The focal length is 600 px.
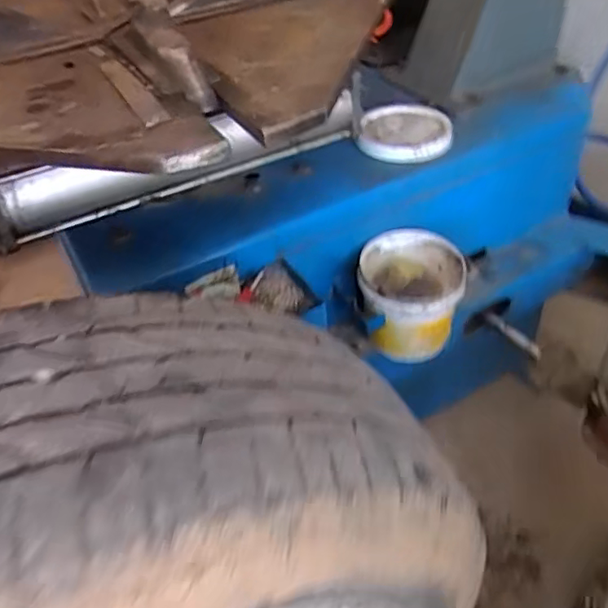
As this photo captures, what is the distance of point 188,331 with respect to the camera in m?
0.38

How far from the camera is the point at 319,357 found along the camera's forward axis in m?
0.42

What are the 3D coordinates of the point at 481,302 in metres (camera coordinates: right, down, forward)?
(0.243, -0.002, 0.810)

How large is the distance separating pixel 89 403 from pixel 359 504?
15.4cm

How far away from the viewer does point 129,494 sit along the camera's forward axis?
27.6 centimetres

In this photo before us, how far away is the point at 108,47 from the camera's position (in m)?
0.57

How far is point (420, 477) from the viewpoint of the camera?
39.1 cm

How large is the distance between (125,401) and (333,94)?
28.2 centimetres

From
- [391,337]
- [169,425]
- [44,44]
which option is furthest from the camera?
[391,337]

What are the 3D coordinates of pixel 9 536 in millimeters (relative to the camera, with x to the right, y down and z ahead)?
(-124, 97, 258)

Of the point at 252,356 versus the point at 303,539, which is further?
the point at 252,356

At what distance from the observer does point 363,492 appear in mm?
341

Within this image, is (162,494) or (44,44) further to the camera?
(44,44)

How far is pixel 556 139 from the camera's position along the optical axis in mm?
782

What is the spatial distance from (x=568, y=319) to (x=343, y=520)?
2.396 ft

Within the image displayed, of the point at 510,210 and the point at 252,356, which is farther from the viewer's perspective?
the point at 510,210

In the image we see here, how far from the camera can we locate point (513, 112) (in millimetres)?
814

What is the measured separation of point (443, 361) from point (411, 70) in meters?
0.49

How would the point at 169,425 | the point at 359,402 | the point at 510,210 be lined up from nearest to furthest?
the point at 169,425 → the point at 359,402 → the point at 510,210

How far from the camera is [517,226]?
853 millimetres

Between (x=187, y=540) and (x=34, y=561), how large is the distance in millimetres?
63

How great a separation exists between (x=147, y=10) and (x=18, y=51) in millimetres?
149

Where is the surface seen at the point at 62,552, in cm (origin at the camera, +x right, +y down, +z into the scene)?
(-10.1, 10.4, 25.7)
